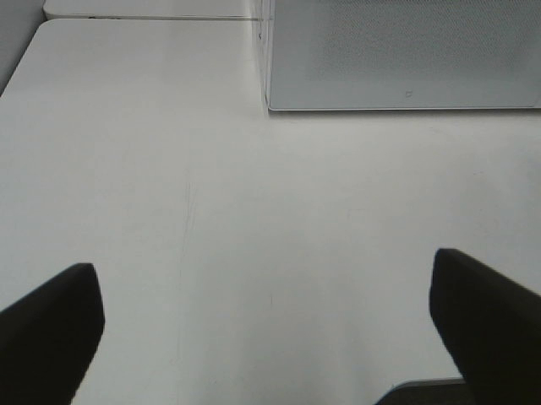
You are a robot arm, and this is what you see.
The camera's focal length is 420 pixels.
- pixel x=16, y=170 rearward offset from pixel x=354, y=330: 10.6 cm
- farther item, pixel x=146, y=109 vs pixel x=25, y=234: Pixel x=146, y=109
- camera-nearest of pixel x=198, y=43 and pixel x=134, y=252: Pixel x=134, y=252
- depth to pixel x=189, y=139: 50.8 cm
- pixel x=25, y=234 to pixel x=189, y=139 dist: 20.0 cm
